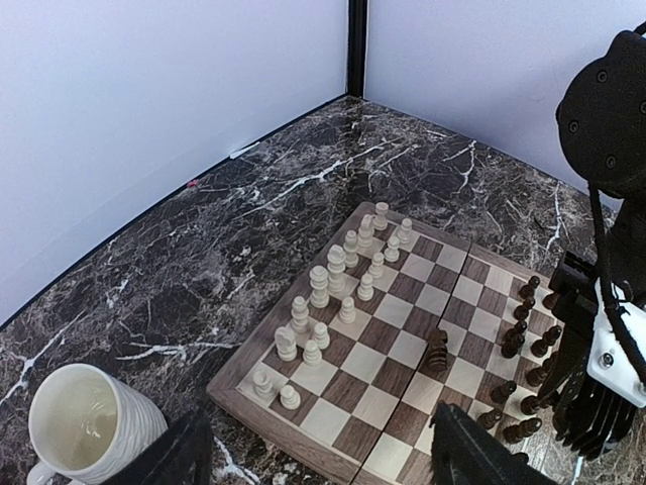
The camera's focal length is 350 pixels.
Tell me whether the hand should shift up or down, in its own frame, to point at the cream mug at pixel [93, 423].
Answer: Down.
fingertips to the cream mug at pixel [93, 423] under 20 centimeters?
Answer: no
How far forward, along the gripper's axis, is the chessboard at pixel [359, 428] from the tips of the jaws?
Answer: Roughly 0.103 meters.
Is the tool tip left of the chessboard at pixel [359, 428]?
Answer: yes
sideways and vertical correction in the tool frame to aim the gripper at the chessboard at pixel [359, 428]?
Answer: 0.032 meters right and 0.144 meters down.
